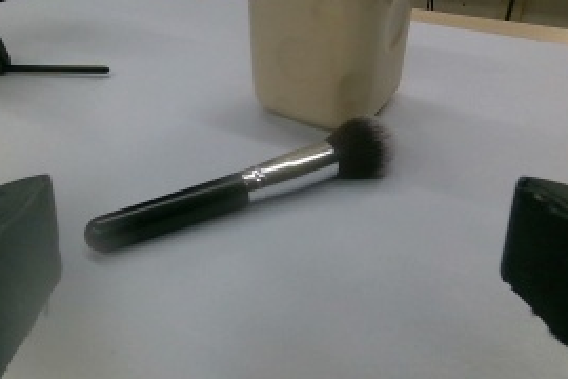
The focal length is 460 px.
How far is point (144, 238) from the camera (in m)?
0.216
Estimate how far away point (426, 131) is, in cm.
27.8
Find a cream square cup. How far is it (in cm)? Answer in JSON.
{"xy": [331, 20], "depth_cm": 23.9}
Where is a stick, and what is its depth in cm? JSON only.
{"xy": [53, 68], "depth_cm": 38.6}
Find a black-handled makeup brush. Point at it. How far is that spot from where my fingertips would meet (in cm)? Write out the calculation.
Where the fingertips would meet: at (273, 185), depth ≈ 11.2 cm
Black-handled makeup brush: at (234, 192), depth ≈ 22.4 cm
Ahead = object depth - fingertip depth = 22.4 - 11.2 = 11.2 cm
Right of the fingertips ≈ -1.0 cm
Down from the fingertips ≈ 1.0 cm
Straight-line distance = √(ahead² + right² + down²) = √(11.2² + (-1.0)² + 1.0²) = 11.3 cm
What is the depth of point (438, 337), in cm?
16.7
